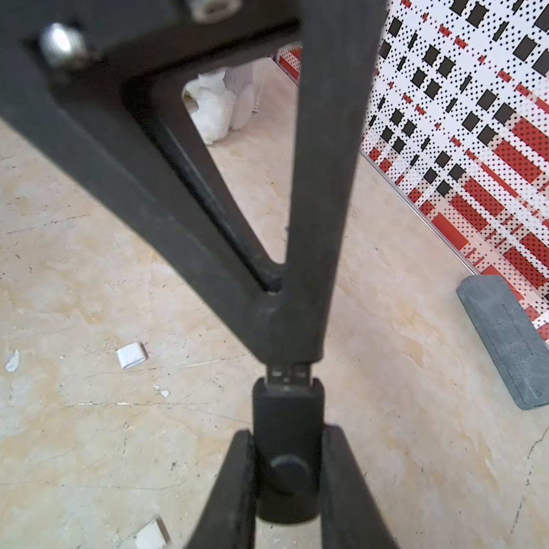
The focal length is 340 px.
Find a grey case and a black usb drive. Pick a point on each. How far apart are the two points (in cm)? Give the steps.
Grey case: at (512, 340), depth ≈ 42.0 cm
Black usb drive: at (287, 438), depth ≈ 9.0 cm
Offset across the image ≈ 28.6 cm
Depth offset = 42.0 − 9.0 = 33.0 cm
Straight-line distance = √(offset across the image² + depth offset²) = √(28.6² + 33.0²) = 43.7 cm
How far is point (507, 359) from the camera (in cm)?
41.1
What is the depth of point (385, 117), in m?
0.62
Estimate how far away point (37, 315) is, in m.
0.29
